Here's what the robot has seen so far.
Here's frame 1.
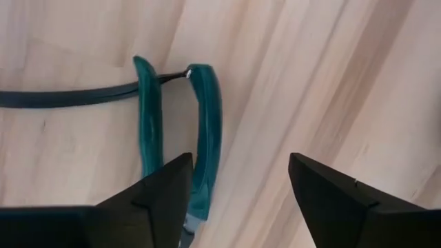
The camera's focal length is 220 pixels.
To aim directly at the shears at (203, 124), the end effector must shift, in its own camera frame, up.
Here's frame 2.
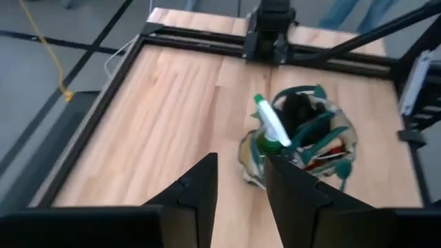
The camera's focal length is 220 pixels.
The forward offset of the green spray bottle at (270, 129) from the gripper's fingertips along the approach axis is twenty-two centimetres.
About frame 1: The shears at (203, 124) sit thirteen centimetres from the camera.
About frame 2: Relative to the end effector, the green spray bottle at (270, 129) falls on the right.
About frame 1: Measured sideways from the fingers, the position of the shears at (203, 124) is two centimetres left.
